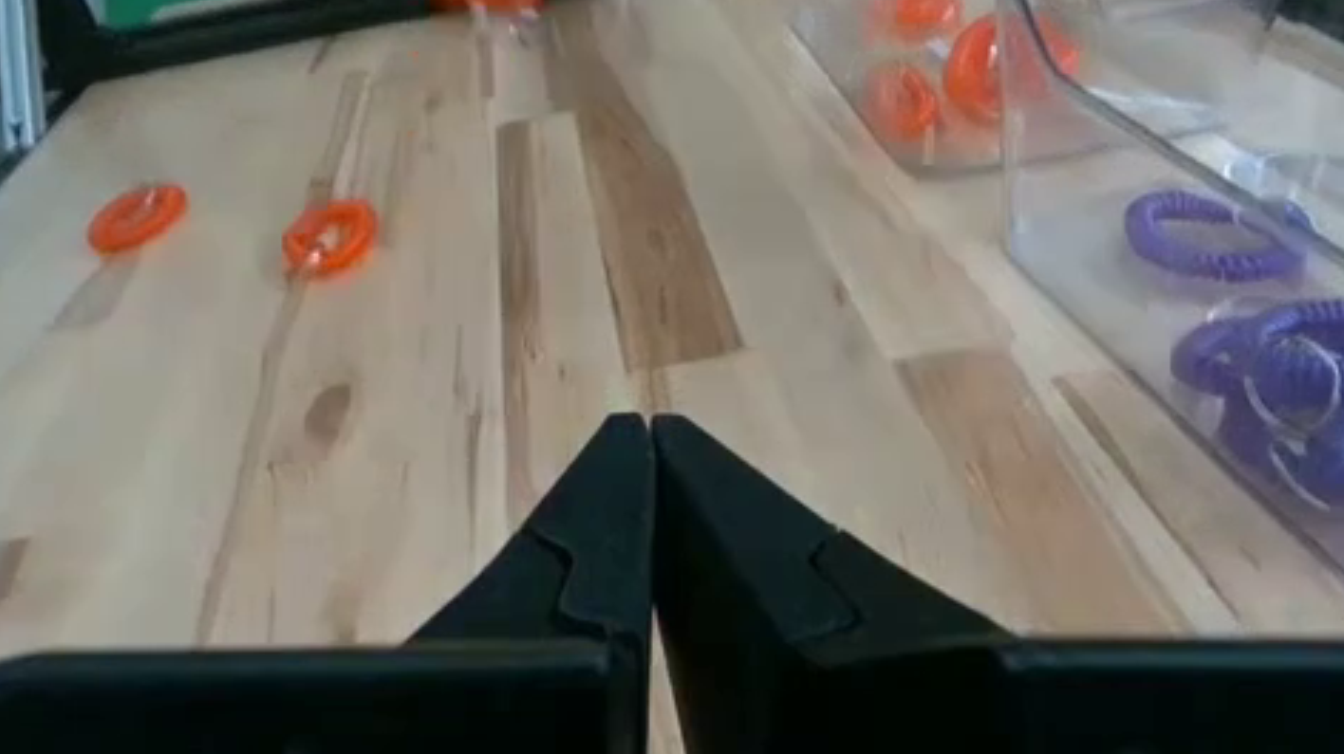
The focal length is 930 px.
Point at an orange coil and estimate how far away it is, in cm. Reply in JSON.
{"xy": [901, 103], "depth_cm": 43.5}
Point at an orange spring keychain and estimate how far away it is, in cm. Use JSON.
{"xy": [969, 75], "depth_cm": 42.9}
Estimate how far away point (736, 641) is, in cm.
7.0
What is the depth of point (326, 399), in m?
0.353
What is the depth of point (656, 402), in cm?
32.1
